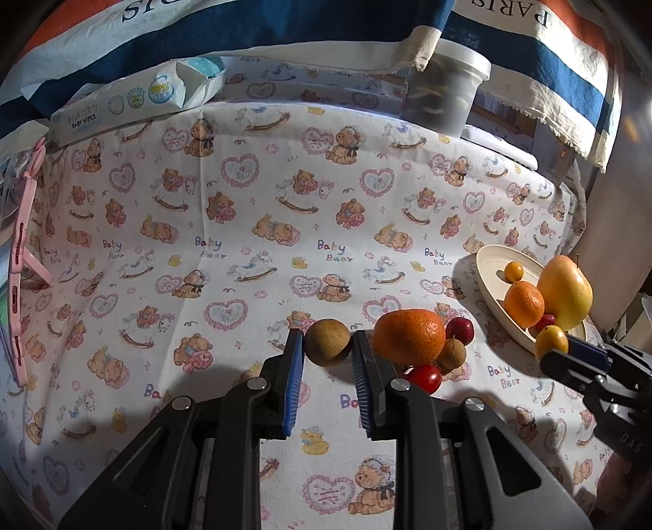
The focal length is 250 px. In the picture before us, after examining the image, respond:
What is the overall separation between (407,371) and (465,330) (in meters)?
0.064

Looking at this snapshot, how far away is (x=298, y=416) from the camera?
13.5 cm

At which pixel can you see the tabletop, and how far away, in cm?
[245, 253], 25.1 cm

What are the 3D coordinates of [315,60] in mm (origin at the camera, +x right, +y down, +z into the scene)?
(-10, -235, 203)

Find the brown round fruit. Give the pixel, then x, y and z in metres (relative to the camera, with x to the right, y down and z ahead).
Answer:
[328,341], at (0.002, 0.032, 0.111)

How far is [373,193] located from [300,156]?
0.083m

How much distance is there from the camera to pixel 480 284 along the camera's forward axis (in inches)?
8.99

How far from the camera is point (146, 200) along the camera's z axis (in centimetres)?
20.4

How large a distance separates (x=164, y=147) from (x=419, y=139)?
246 millimetres

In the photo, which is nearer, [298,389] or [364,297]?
[298,389]

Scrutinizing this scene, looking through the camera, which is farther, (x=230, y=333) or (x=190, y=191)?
(x=190, y=191)

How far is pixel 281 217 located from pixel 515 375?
27.7cm

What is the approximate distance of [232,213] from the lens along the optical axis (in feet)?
0.764

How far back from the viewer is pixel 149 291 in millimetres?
191

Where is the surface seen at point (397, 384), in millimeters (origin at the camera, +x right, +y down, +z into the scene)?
(26, 39, 79)

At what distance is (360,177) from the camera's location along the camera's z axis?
0.753ft

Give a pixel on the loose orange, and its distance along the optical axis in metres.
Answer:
(408,336), 0.145 metres

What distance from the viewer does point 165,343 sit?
0.513 feet

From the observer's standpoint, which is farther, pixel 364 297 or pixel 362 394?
pixel 364 297

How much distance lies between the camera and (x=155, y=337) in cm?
15.8
